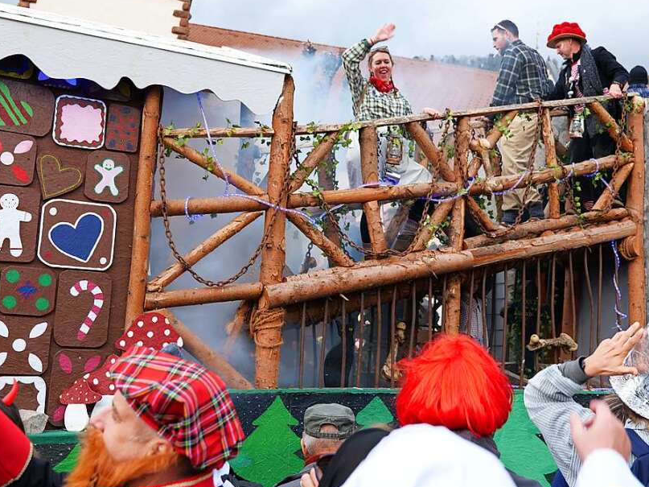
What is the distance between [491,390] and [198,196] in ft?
13.8

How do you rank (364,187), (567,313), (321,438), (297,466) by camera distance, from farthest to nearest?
(567,313) > (364,187) > (297,466) > (321,438)

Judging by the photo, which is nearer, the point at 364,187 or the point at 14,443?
the point at 14,443

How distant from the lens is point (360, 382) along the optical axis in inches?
259

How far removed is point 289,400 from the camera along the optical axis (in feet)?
15.2

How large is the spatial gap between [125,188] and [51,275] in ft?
2.28

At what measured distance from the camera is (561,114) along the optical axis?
728 cm

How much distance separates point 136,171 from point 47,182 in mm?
546

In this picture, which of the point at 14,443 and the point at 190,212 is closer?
the point at 14,443

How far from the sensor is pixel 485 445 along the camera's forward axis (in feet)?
6.54

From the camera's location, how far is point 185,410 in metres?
1.78

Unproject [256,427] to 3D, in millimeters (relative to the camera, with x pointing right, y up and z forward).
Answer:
(-386, -1037, 4544)

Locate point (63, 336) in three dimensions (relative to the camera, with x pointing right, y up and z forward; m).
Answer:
(-1.55, -0.55, 4.76)

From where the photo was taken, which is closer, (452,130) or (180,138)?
(180,138)

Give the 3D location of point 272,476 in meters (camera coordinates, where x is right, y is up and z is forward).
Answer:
(-0.30, -1.31, 4.56)

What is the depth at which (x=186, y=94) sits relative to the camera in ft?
18.1

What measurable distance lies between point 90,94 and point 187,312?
173 cm

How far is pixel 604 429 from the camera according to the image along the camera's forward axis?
1648 millimetres

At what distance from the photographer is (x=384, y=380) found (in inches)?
250

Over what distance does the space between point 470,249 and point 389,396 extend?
5.71ft

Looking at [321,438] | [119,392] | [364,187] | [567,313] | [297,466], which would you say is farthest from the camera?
[567,313]

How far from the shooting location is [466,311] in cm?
648

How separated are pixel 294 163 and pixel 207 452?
14.2ft
